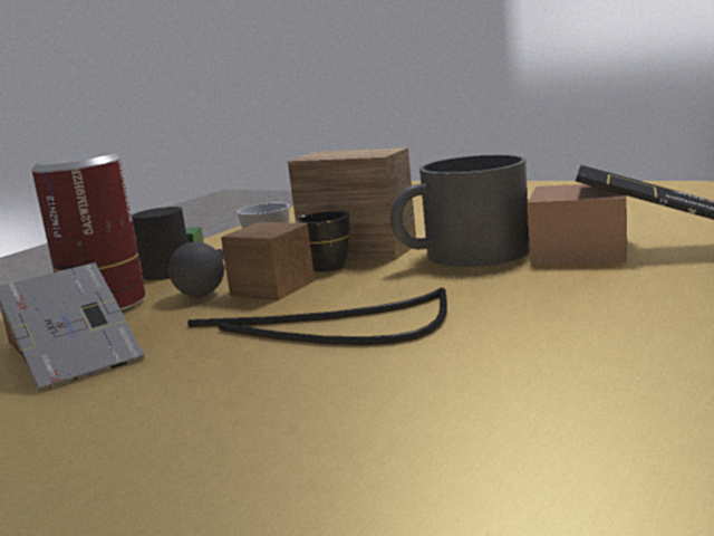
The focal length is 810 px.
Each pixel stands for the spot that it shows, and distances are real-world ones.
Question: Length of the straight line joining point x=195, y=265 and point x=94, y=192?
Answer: 9cm

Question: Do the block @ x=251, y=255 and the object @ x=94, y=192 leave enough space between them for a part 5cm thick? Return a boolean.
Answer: True

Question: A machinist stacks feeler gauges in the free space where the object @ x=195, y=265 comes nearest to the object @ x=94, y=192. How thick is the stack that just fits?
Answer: 2cm

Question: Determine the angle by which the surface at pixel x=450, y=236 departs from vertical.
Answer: 0 deg

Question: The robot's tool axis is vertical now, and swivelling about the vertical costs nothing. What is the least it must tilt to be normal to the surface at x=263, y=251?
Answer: 90 deg

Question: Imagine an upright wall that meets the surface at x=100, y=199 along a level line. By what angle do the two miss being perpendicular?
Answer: 90 deg

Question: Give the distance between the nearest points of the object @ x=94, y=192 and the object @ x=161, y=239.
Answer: 4cm

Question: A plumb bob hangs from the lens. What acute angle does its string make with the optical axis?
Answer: 75 deg

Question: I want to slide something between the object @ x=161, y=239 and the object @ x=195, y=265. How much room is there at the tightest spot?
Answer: 5cm

